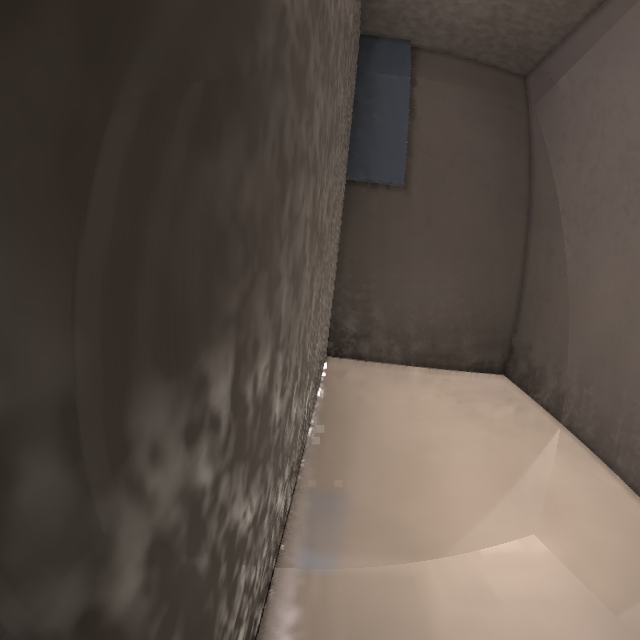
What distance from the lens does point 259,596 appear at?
26.5 centimetres

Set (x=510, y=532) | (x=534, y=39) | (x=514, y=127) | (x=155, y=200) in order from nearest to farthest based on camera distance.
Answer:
(x=155, y=200)
(x=510, y=532)
(x=534, y=39)
(x=514, y=127)

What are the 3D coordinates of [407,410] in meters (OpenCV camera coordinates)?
(0.282, 0.291, 0.966)

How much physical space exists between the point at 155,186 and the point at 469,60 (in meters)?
1.83

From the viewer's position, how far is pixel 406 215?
1299 mm

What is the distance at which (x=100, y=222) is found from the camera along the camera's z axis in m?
0.05

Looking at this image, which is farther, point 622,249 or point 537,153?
point 537,153

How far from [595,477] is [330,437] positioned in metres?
0.76

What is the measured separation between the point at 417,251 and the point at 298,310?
43.72 inches

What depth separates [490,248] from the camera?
1.29 meters

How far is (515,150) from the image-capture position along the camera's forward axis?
3.863 ft

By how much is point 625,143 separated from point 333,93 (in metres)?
0.98

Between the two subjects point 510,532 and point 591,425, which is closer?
point 510,532

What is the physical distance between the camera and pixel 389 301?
1.38m

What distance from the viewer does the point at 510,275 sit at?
1.30m

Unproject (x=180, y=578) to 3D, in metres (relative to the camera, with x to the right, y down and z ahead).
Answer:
(-0.056, 0.103, 0.088)

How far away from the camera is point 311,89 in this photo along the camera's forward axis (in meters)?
0.23

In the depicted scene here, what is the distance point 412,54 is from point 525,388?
1.67 meters

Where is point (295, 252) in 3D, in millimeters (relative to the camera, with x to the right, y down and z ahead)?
(-22, -61, 283)

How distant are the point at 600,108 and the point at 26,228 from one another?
1.40 meters

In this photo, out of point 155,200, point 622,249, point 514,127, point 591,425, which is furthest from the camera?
point 514,127

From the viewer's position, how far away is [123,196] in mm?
55

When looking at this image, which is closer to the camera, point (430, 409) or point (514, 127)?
point (430, 409)
